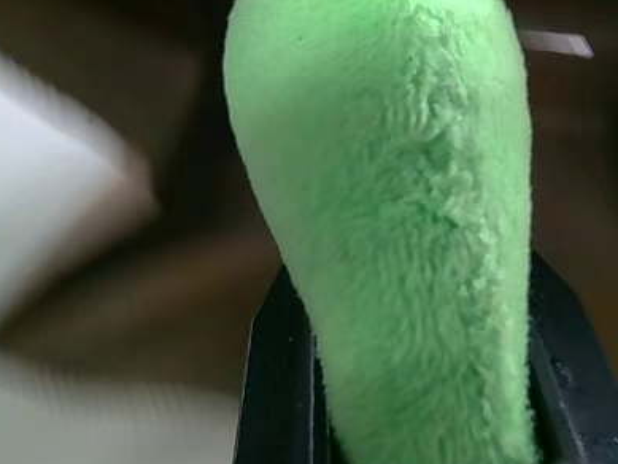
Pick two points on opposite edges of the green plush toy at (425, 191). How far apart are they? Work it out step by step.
True size ≈ 2.8 cm
Opposite edges: (263, 212), (528, 179)
Size in pixels = √((528 − 263)² + (212 − 179)²) = 267 px
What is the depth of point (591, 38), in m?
0.155
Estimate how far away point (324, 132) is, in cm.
6.0
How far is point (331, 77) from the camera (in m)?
0.060
